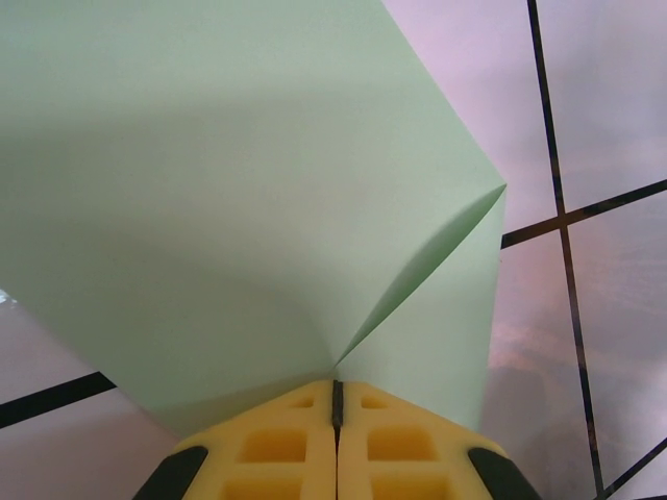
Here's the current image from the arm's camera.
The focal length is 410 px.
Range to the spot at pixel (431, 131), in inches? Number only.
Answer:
4.2
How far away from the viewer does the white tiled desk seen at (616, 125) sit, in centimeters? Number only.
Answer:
14.2
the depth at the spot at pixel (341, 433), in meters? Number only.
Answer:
0.067
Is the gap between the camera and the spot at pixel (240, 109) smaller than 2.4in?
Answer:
no
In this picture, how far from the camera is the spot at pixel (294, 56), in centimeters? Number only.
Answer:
8.9
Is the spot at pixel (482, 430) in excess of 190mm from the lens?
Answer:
no
